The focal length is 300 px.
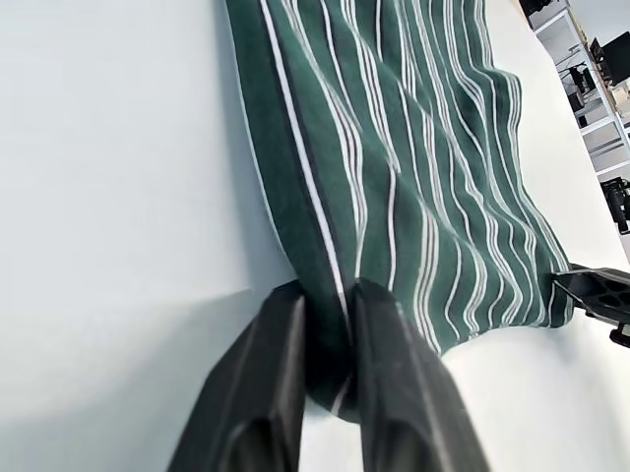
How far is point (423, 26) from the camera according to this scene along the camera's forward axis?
21.5 cm

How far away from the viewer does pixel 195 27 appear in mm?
101

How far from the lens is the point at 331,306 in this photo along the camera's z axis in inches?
3.18

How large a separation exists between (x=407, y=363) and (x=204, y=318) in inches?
2.10

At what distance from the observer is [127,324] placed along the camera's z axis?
71 millimetres

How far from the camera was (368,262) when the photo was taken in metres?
0.113

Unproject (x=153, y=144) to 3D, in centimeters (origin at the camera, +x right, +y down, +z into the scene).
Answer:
(-4.8, -3.2, 8.4)

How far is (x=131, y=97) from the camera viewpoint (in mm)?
84

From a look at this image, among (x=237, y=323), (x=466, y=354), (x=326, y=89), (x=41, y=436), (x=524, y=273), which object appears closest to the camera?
(x=41, y=436)

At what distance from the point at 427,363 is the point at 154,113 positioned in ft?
0.321

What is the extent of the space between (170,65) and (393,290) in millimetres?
107

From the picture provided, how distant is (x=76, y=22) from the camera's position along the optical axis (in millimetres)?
79

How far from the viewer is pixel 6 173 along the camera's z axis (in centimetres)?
6.2

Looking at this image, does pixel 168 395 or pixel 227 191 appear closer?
pixel 168 395

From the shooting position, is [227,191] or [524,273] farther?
[524,273]

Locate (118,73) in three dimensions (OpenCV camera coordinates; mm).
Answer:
(-57, -51, 83)

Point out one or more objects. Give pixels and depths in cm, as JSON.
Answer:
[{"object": "T-shirt", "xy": [413, 167], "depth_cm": 16.2}]

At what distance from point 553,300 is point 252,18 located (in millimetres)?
275
